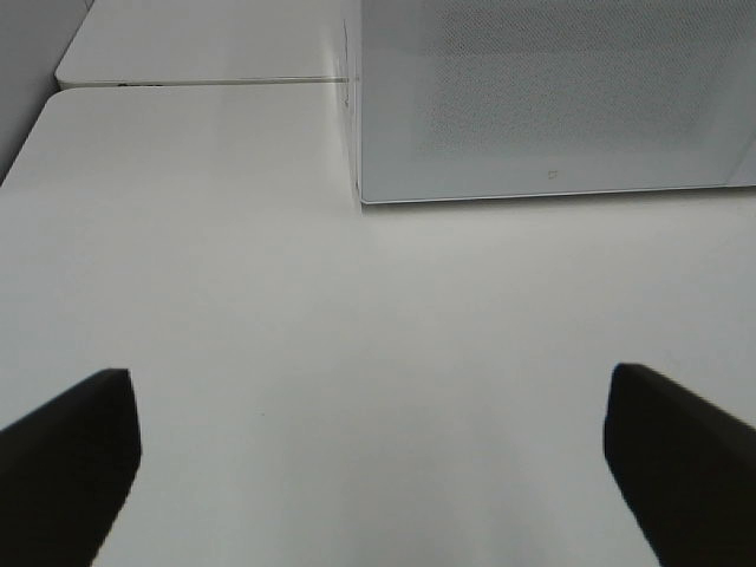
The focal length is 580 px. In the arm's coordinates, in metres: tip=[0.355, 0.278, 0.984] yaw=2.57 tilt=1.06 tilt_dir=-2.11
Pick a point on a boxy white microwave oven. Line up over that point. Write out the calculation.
Boxy white microwave oven: at (481, 99)
Spot straight below the gripper: below the picture
Gap right in the picture ~ 0.075 m
Gap up in the picture ~ 0.314 m
Picture right, in the arm's axes = (cos(yaw), sin(yaw)) = (cos(2.57), sin(2.57)) = (-0.841, 0.541)
Picture up, in the arm's axes = (-sin(yaw), cos(yaw)) = (-0.541, -0.841)
Move = gap right * picture right + gap up * picture up = 0.075 * (-0.841, 0.541) + 0.314 * (-0.541, -0.841) = (-0.233, -0.223) m
Goal = tip + move = (0.355, 0.278) + (-0.233, -0.223) = (0.122, 0.055) m
Length of the move = sqrt((-0.233)**2 + (-0.223)**2) = 0.323 m
Lined up before moving (within 0.02 m)? 0.323 >= 0.02, so no
